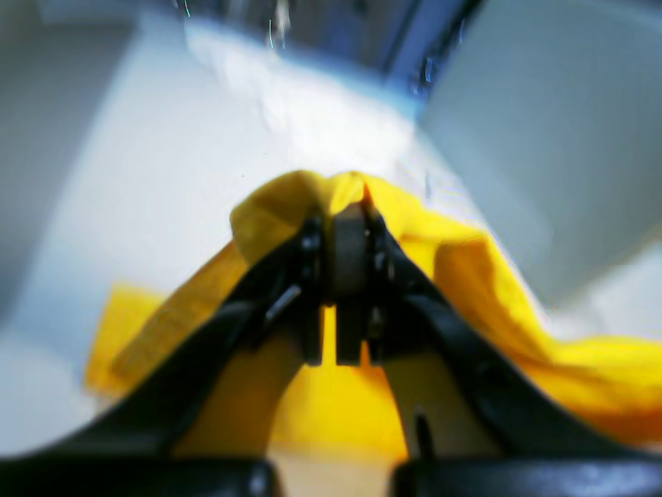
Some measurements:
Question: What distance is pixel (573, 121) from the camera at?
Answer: Close to 706 mm.

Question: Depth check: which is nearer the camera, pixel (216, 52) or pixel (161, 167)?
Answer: Pixel (161, 167) is nearer.

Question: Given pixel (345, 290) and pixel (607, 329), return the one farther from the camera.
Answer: Pixel (607, 329) is the farther one.

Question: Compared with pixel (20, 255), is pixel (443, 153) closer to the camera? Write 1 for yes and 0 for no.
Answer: 0

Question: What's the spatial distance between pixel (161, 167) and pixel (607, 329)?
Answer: About 847 mm.

